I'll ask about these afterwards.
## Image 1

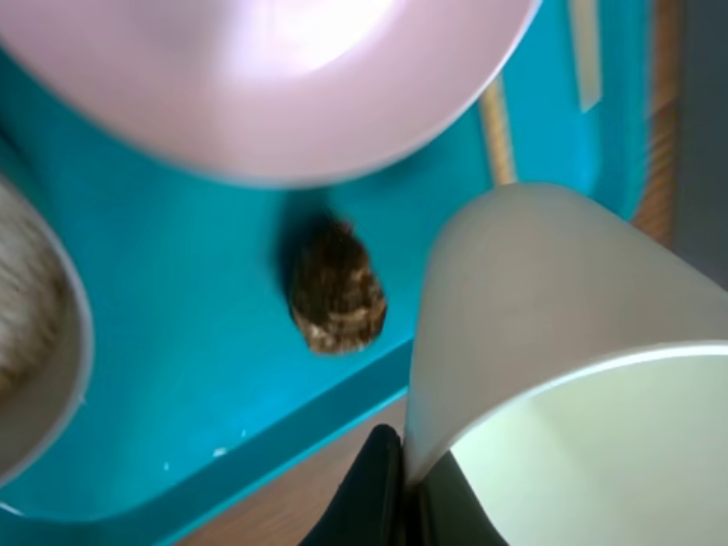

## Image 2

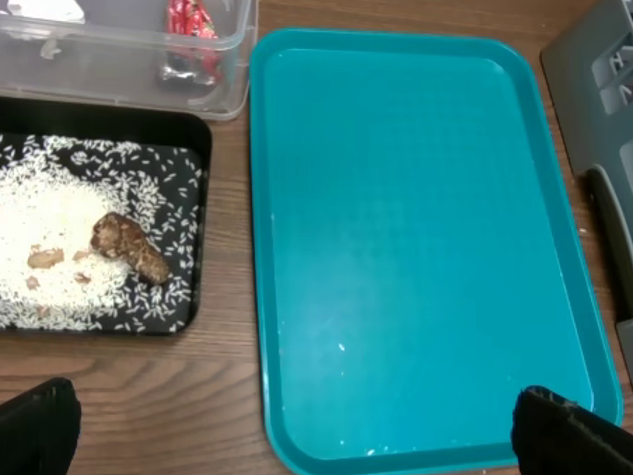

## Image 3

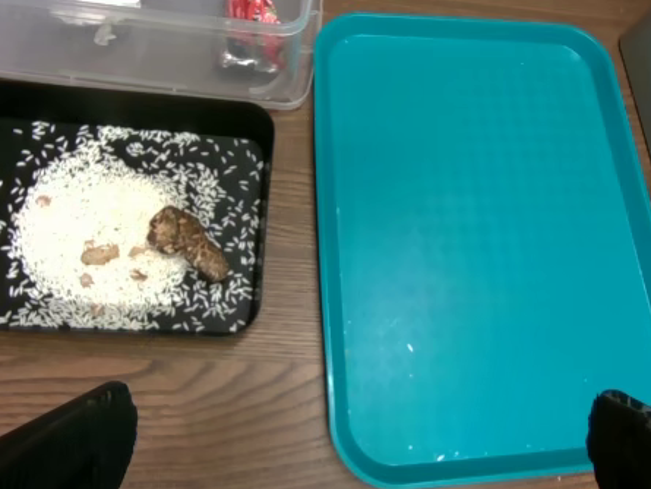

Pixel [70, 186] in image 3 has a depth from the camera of 38.7 cm.
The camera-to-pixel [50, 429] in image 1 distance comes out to 12.8 cm.
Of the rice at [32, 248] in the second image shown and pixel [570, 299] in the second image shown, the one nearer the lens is the rice at [32, 248] in the second image shown.
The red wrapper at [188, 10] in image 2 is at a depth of 41.7 cm.
